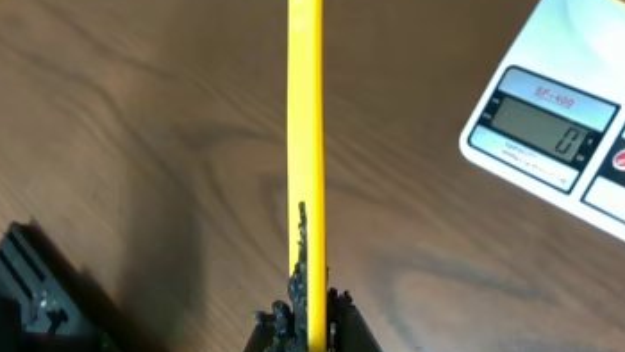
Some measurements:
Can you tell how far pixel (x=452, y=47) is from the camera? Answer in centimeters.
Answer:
39.8
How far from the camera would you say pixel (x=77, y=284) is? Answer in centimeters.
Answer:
51.7
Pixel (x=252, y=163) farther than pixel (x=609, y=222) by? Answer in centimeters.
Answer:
15.1
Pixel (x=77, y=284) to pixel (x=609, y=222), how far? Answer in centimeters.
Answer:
42.8
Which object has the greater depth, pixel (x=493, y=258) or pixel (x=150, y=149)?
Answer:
pixel (x=150, y=149)
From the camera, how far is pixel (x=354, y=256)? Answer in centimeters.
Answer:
39.0
